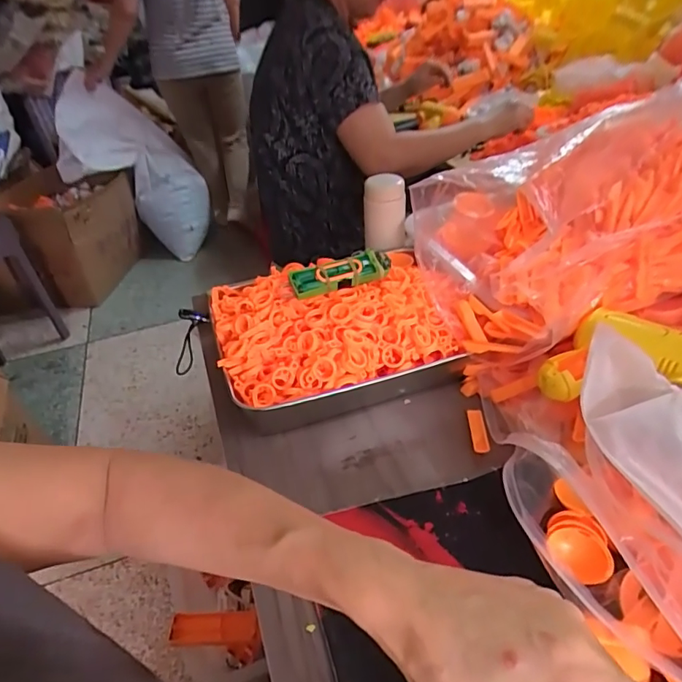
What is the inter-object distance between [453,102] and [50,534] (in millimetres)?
1469

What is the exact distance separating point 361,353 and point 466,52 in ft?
4.41

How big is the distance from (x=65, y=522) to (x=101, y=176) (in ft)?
5.85

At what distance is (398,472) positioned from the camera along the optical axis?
465mm

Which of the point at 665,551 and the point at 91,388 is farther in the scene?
the point at 91,388

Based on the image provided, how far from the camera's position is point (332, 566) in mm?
247

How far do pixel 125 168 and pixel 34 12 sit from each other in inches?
19.18

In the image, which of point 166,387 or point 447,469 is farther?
point 166,387

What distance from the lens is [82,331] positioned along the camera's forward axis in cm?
179.5

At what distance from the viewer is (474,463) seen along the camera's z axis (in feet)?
1.53

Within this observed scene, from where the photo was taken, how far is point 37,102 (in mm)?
1733

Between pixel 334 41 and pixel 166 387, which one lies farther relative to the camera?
pixel 166 387

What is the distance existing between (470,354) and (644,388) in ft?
0.53

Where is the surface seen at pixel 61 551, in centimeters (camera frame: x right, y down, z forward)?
(-16.1, 12.1, 28.4)

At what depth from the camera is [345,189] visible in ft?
3.67

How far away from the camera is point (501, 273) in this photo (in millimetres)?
503

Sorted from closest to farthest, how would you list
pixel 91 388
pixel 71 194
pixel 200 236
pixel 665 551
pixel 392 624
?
pixel 392 624 < pixel 665 551 < pixel 91 388 < pixel 71 194 < pixel 200 236

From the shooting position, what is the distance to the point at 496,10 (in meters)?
1.51

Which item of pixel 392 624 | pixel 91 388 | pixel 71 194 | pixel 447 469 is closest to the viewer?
pixel 392 624

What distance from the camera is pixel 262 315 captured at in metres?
0.52

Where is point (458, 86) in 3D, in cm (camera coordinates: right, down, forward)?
(32.5, -70.6, 136.8)

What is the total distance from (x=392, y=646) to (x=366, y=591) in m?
0.03

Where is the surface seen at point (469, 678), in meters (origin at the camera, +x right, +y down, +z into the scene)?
(0.054, 0.141, 0.207)
